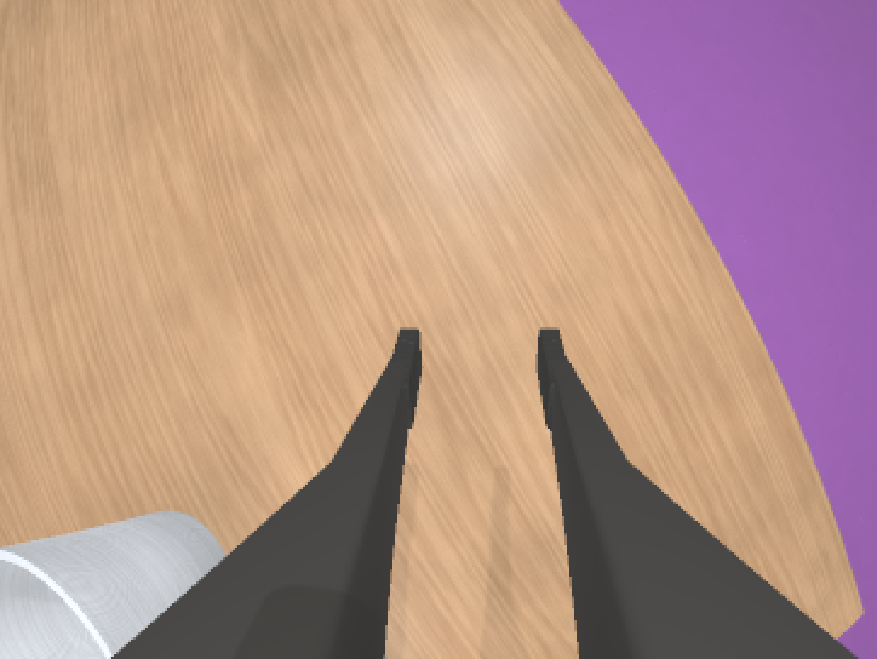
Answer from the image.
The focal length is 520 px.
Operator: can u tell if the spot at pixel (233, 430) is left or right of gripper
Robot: Left, judging by the image.
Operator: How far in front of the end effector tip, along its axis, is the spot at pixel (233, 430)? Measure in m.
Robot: Around 0.039 metres to go.
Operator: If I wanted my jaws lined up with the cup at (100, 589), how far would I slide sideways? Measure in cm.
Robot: Close to 10.7 centimetres to the left.
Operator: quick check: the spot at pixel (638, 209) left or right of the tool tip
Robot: Right for the spot at pixel (638, 209).
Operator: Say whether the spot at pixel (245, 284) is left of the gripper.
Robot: yes
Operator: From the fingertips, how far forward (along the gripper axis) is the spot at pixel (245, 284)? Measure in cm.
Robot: About 7.4 centimetres, forward only.
